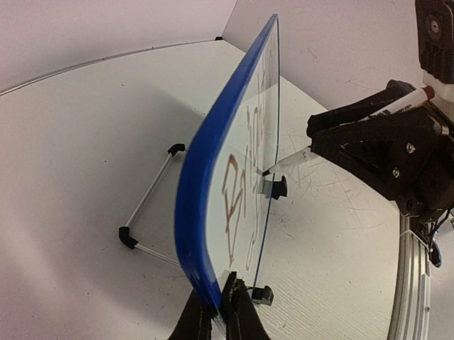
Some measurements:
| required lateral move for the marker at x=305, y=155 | right |
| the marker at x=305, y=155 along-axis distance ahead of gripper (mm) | 74 |
